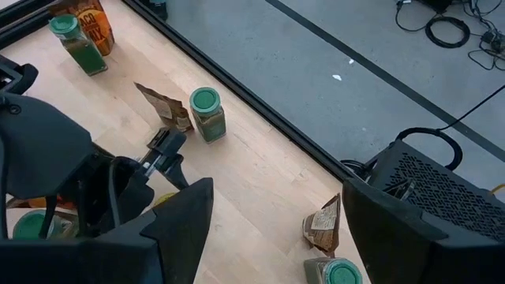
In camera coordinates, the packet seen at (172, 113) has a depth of 40.9 centimetres.
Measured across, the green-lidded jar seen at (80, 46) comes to 4.3 centimetres.
